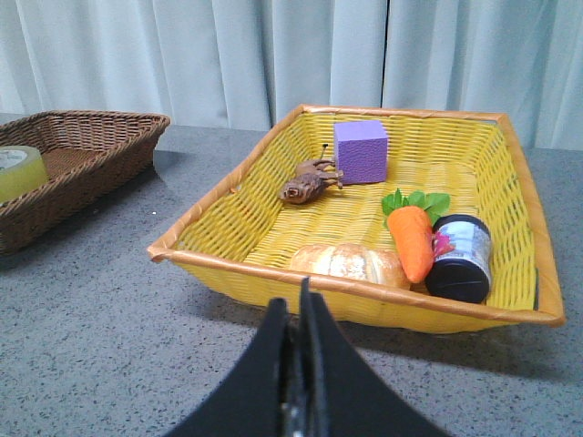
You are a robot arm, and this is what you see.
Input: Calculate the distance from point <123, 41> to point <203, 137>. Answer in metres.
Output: ~0.244 m
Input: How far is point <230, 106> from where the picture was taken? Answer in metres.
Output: ~0.812 m
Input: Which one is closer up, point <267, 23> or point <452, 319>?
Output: Point <452, 319>
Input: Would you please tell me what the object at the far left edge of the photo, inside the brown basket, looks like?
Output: It looks like a roll of pale yellow-green tape.
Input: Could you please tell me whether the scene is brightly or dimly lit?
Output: Brightly and evenly lit.
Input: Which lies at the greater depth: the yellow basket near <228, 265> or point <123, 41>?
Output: Point <123, 41>
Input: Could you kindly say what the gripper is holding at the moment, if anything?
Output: Nothing, as far as can be seen.
